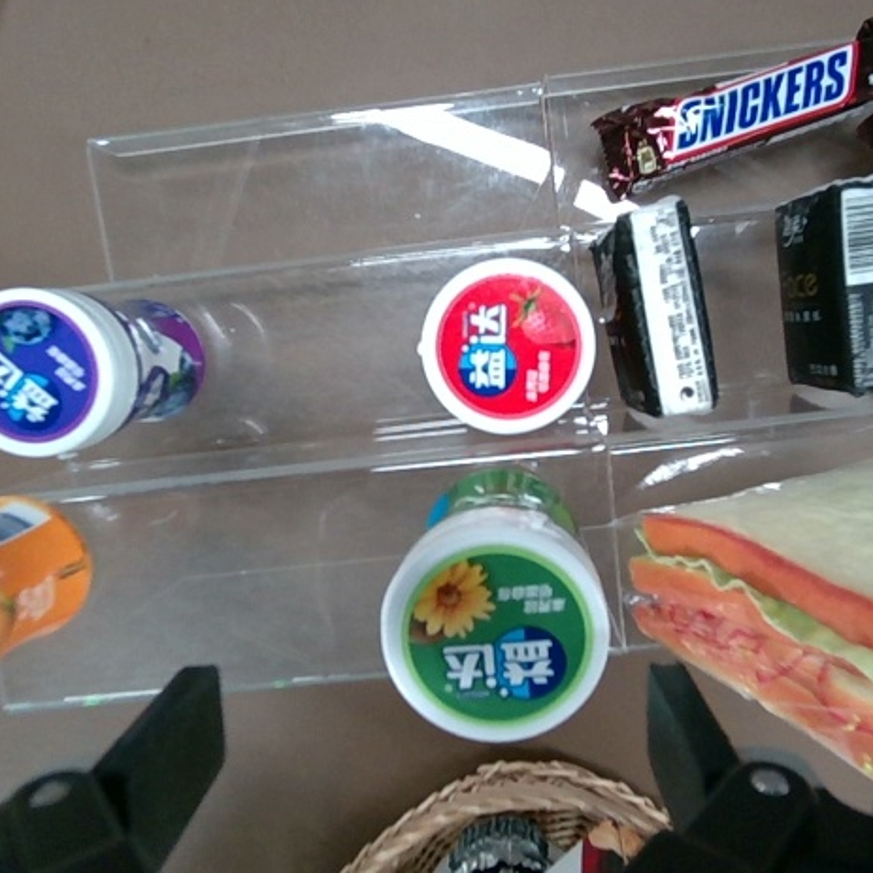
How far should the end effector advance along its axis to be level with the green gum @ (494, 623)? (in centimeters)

1.9 cm forward.

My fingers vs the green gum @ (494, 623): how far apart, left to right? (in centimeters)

Probably 1.1 cm to the right.

